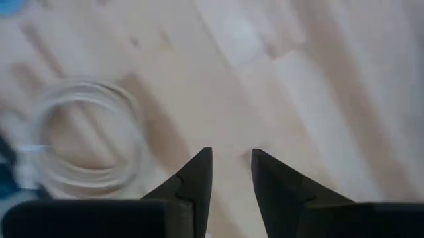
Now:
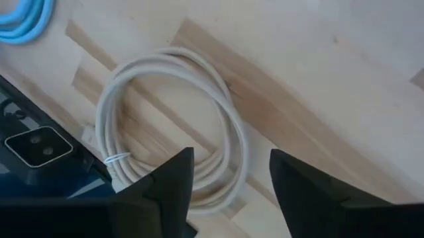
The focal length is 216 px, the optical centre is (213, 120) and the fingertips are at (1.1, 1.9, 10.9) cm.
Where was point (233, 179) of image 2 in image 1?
[129, 184]
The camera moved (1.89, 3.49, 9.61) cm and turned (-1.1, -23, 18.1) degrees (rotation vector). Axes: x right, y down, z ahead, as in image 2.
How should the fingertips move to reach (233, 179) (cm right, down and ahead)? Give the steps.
Match in image 1: (129, 184)
Lens distortion: small
Without the rotation = (129, 184) rotated by (1.1, 23, -18.1) degrees = (240, 185)
Disparity in x = 240 - 233 = 7 px, too small to triangulate
Estimated depth ~ 18.7 cm
Right of the camera = (x - centre x) * depth / focal length = (233 - 213) * 18.7 / 216 = 1.7 cm
Down from the camera = (y - centre y) * depth / focal length = (179 - 120) * 18.7 / 216 = 5.1 cm
Offset = (right, down, depth) - fingertips = (1.7, 5.1, 18.7) - (1.1, 1.9, 10.9) = (0.6, 3.2, 7.8) cm
If I closed now, would that point be between the fingertips? no
